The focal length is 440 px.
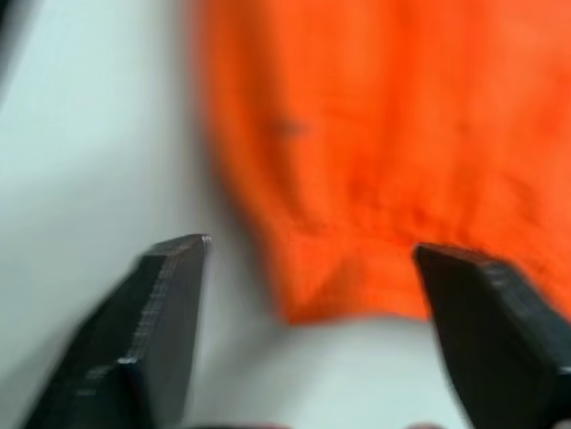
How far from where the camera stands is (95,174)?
0.114m

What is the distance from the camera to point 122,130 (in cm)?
11.8

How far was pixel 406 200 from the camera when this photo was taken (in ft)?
0.451

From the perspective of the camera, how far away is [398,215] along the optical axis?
136 millimetres

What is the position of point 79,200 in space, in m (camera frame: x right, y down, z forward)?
(-0.053, -0.004, 0.112)

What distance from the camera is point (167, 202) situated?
0.397ft

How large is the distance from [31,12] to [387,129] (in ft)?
0.347

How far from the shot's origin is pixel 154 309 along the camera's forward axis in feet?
0.216

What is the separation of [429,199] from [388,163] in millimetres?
19

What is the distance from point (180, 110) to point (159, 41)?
0.067 feet

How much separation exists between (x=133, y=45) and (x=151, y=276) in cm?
7.8

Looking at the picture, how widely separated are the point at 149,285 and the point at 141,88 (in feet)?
0.232

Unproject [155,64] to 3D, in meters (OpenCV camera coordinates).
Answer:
(-0.037, -0.042, 0.123)

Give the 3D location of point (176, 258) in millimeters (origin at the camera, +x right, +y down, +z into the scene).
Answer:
(-20, 8, 78)

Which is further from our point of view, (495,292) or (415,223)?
(415,223)

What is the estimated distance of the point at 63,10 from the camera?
11.6cm

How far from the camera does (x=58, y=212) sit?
11.0 centimetres

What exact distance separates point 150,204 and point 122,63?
0.130ft

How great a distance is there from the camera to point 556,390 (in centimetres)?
6.0

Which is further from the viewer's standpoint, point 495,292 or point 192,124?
point 192,124
